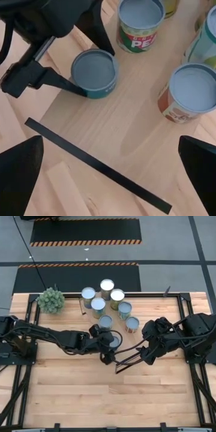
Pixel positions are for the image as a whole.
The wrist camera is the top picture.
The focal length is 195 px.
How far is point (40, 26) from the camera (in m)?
0.194
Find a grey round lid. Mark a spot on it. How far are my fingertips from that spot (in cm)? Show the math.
Where the fingertips would meet: pixel (114, 142), depth ≈ 10.9 cm
Grey round lid: pixel (94, 72), depth ≈ 27.3 cm
Ahead = object depth - fingertip depth = 27.3 - 10.9 = 16.4 cm
Right of the fingertips ≈ -1.2 cm
Down from the fingertips ≈ -6.9 cm
Straight-line distance = √(ahead² + right² + down²) = √(16.4² + (-1.2)² + (-6.9)²) = 17.8 cm
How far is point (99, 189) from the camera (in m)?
0.389
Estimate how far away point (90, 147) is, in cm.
26.8
